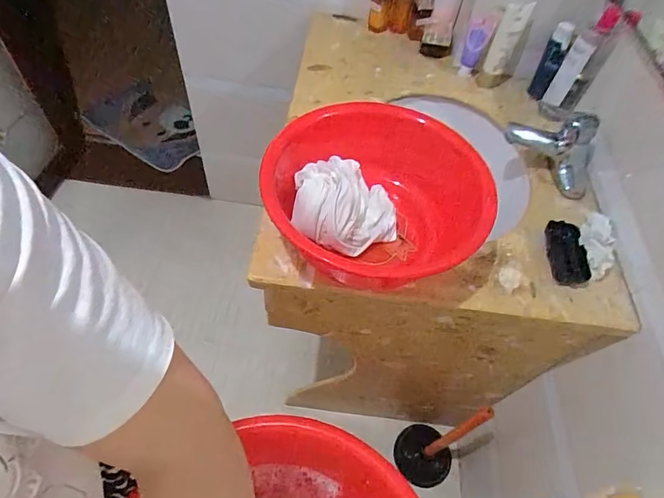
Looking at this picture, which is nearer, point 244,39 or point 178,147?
point 244,39

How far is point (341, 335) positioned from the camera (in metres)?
0.807

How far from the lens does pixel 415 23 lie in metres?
0.972

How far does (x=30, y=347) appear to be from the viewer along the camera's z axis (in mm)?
191

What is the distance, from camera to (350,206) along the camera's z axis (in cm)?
60.0

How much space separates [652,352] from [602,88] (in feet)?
1.761

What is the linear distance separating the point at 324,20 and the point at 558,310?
32.70 inches

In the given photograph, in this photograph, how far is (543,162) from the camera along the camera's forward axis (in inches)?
30.89

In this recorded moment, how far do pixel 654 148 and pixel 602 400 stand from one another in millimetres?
554

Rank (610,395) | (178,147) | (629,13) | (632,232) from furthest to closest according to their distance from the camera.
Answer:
(178,147) > (610,395) > (632,232) > (629,13)

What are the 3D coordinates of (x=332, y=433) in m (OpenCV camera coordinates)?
(0.000, 0.310, 0.710)

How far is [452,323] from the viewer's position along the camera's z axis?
2.297ft

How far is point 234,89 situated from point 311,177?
78.4 centimetres

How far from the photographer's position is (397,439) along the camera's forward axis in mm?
1273

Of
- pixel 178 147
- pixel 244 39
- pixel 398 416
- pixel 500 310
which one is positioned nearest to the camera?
pixel 500 310

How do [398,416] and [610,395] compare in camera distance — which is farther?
[398,416]

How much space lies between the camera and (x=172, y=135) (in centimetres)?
187.8

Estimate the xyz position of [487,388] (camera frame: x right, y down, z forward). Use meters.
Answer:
(0.347, 0.313, 0.953)

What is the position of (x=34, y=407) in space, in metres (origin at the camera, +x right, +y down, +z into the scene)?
(-0.147, 0.078, 0.205)

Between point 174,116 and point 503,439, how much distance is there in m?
1.764

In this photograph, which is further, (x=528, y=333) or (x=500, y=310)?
(x=528, y=333)

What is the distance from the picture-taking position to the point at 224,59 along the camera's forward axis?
119.6 centimetres

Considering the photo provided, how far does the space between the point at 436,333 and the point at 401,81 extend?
54.4 cm
